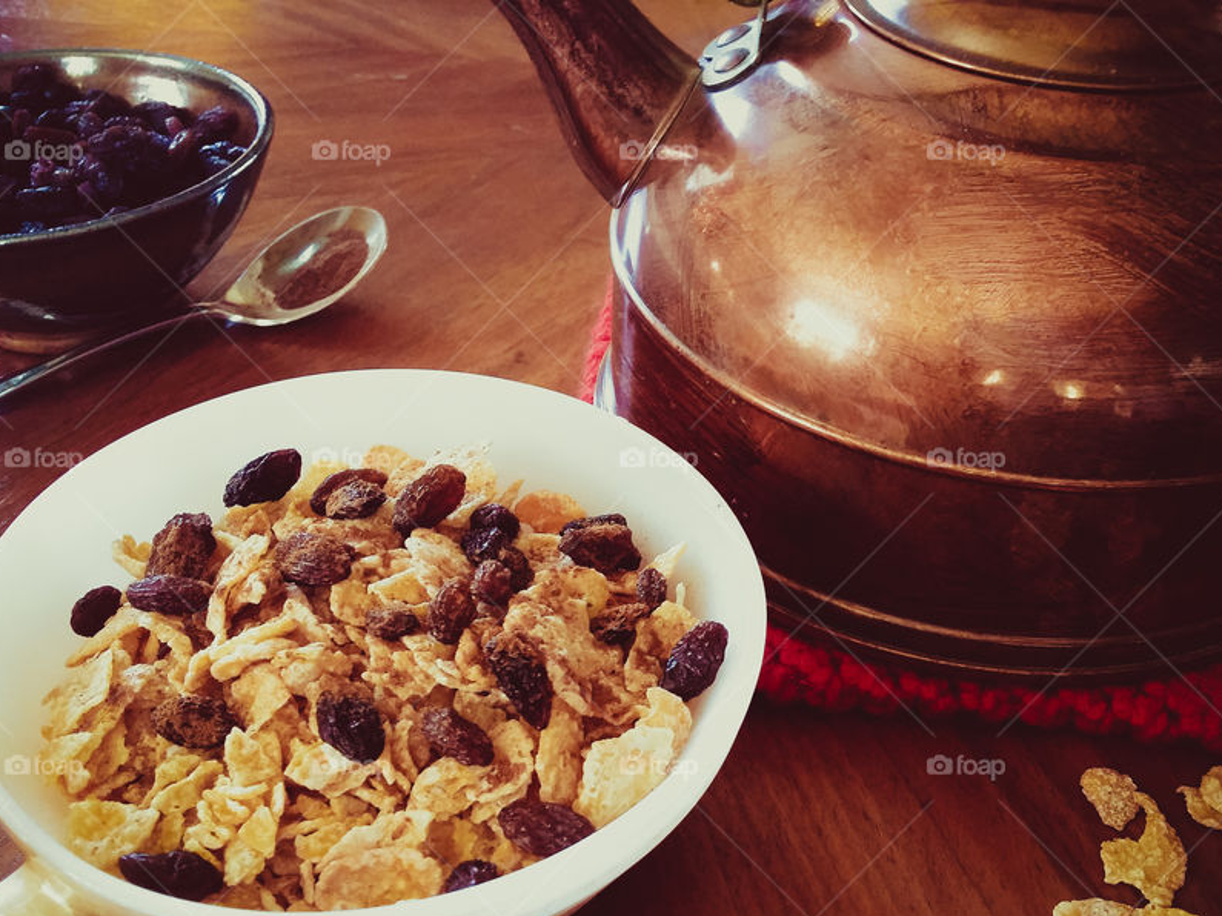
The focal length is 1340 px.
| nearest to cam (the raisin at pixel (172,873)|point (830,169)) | raisin at pixel (172,873) |
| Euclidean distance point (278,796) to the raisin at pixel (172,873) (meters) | 0.021 |
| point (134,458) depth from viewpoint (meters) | 0.237 |
